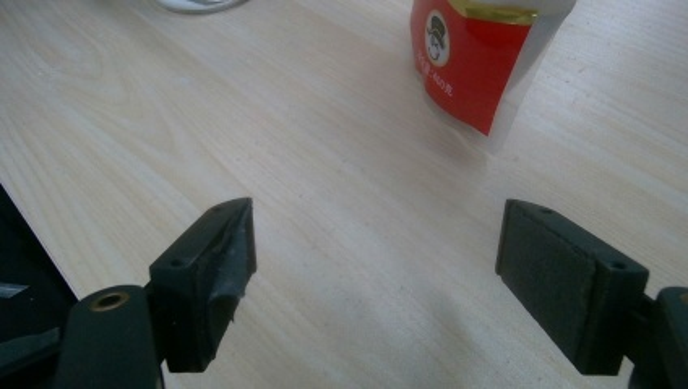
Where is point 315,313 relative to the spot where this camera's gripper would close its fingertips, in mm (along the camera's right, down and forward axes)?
(-19, 36, 14)

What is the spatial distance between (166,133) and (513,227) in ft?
0.526

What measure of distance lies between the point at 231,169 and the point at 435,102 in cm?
10.8

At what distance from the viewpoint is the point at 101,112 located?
0.599ft

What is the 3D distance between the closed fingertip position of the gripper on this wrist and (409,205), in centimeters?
4.3

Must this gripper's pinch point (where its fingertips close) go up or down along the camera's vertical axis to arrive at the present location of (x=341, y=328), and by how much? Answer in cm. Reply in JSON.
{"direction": "down", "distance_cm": 4.0}

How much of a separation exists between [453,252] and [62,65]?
0.239 m

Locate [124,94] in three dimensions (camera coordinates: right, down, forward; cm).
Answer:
(-11.9, -5.4, 19.0)

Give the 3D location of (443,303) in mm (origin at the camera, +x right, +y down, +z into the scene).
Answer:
(36, 40, 127)

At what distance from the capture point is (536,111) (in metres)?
0.180

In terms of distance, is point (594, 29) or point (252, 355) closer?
point (252, 355)

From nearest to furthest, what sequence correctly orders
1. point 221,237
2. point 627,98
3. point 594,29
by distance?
point 221,237 < point 627,98 < point 594,29

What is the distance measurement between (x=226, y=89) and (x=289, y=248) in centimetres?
10.2

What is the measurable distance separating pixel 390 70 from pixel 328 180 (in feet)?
0.270

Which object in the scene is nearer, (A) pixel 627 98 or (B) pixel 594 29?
(A) pixel 627 98

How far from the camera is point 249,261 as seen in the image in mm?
92

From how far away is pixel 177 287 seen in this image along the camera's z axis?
6.3 cm

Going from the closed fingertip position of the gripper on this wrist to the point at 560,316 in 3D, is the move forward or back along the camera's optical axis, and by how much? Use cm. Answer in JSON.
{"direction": "back", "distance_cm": 3.7}

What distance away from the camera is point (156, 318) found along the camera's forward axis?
0.211ft

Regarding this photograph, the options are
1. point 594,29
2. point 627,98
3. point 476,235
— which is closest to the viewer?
point 476,235

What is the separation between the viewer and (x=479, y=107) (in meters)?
0.147

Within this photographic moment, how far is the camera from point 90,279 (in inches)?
5.26

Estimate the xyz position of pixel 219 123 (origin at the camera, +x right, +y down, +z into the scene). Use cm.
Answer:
(-6.2, -3.5, 17.7)

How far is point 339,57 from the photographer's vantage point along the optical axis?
20.5 cm

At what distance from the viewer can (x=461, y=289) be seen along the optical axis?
0.131 m

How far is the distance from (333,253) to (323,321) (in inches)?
1.03

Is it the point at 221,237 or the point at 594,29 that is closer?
the point at 221,237
